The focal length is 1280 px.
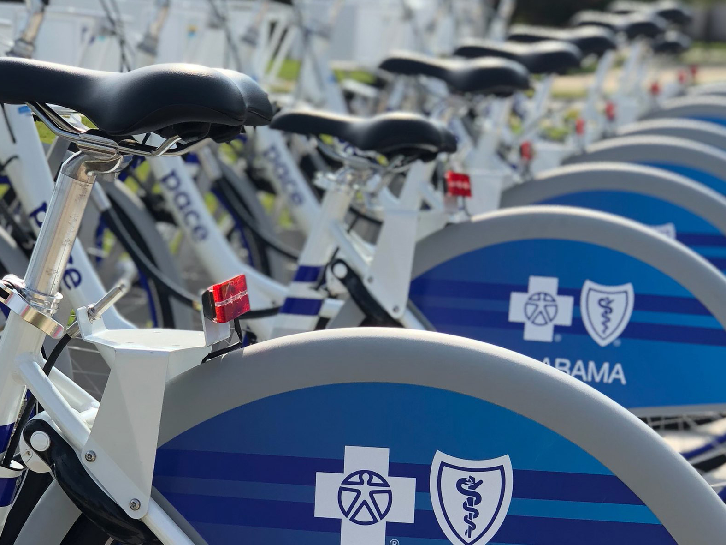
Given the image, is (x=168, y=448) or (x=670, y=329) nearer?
(x=168, y=448)

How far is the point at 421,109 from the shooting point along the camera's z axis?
210 inches

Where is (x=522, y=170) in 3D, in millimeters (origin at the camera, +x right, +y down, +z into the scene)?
(480, -307, 3872)

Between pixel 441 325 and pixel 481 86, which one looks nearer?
pixel 441 325

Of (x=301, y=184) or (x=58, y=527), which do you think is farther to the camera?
(x=301, y=184)

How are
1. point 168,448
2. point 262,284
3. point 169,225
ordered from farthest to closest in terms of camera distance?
point 169,225 → point 262,284 → point 168,448

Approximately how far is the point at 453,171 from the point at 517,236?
1.25ft

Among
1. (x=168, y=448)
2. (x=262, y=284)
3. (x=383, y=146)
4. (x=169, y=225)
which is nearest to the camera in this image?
(x=168, y=448)

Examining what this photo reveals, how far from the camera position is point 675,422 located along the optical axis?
11.9 feet

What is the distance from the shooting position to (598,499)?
1.66 metres

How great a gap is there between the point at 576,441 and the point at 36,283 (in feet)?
2.40

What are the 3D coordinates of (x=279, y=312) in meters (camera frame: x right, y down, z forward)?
(-0.20, 0.09, 3.04)

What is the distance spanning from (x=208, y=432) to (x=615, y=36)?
191 inches

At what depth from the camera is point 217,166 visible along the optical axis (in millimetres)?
4114

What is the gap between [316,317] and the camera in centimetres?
295

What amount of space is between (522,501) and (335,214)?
1.22 meters

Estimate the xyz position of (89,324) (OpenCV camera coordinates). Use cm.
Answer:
(-37, 7, 172)

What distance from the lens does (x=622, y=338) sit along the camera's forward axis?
9.16 feet

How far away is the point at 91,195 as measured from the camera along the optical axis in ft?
10.5

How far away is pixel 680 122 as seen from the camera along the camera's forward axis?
4907 mm

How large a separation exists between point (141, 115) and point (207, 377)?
0.36 metres

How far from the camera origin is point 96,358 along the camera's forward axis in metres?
2.06

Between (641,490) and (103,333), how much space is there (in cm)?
75
